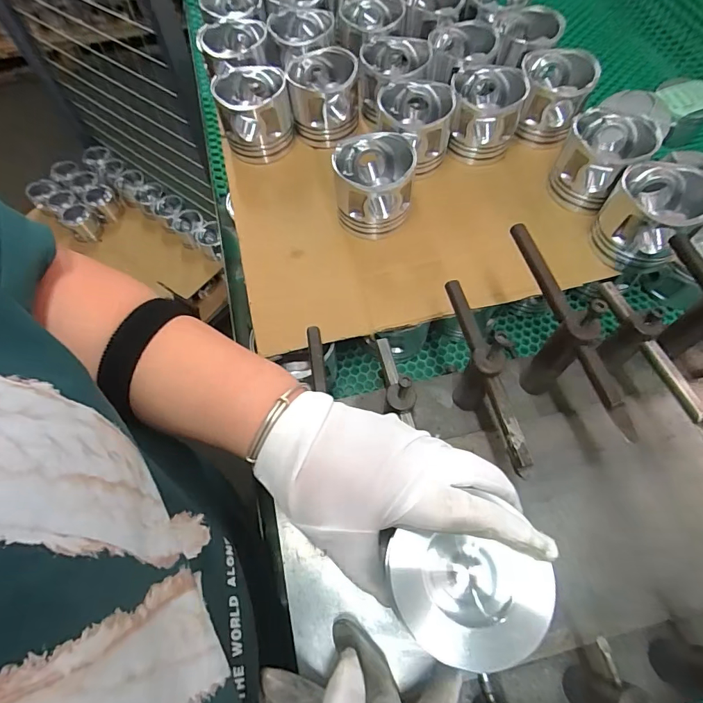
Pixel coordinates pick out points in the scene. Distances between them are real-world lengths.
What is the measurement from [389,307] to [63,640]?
0.364m

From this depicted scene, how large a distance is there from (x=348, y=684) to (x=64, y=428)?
18.2 centimetres

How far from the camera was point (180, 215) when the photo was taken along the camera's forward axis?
124.3 centimetres

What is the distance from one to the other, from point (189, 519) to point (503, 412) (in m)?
0.202

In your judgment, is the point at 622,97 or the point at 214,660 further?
the point at 622,97

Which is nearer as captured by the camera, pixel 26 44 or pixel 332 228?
pixel 332 228

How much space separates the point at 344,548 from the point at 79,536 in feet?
0.484

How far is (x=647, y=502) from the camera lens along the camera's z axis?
12.11 inches

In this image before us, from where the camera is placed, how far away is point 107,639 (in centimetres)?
12.5

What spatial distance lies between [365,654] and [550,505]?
0.162 metres

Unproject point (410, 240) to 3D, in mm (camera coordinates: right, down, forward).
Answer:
(65, -123, 471)

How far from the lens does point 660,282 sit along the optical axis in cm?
50.5

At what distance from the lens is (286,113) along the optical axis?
1.696 feet

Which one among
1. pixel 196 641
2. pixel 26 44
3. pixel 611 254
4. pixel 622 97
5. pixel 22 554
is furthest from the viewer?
pixel 26 44

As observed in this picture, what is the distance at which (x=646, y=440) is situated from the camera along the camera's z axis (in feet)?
1.082

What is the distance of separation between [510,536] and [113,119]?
1.427 m

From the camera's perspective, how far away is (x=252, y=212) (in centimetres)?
52.0

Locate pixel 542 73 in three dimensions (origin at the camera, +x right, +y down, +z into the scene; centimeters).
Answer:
(23.8, -34.6, 52.7)

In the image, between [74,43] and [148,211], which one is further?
[148,211]

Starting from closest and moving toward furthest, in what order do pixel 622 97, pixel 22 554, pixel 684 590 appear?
pixel 22 554 < pixel 684 590 < pixel 622 97

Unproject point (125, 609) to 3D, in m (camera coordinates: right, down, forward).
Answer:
(-0.072, 0.082, 0.135)

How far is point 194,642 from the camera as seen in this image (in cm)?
16.7

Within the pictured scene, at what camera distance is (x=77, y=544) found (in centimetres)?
12.8
